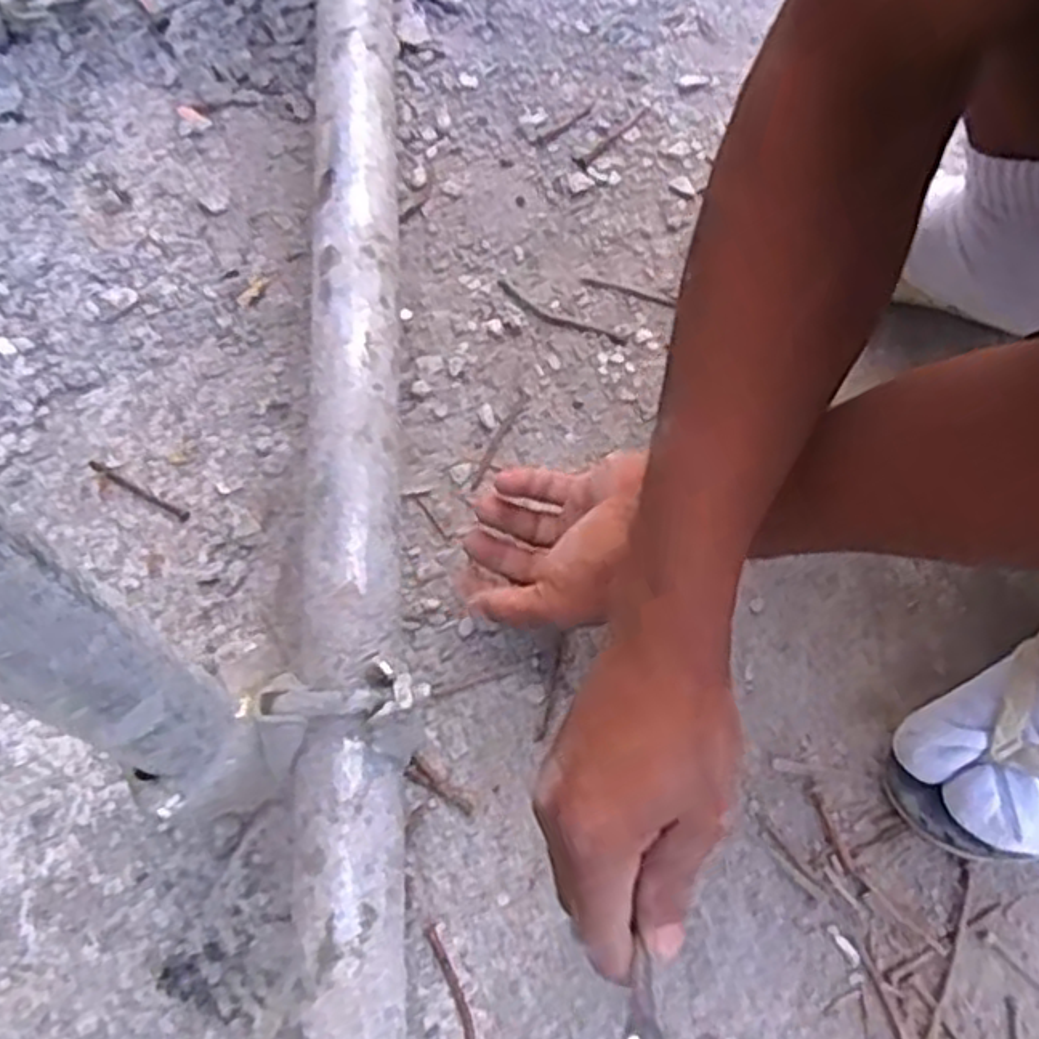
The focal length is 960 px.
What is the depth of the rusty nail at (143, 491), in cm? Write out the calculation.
Endpoints: (88, 461), (189, 519)
Real size ≈ 7.1 cm
Size in the image = √((189 - 88)² + (519 - 461)²) = 116 px
Depth = focal length × real size / size in the image = 960 × 7.1 / 116 = 58.8 cm
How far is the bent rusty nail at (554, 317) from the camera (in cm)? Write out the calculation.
Endpoints: (495, 284), (624, 345)
Real size ≈ 9.6 cm
Size in the image = √((624 - 495)² + (345 - 284)²) = 143 px
Depth = focal length × real size / size in the image = 960 × 9.6 / 143 = 64.4 cm
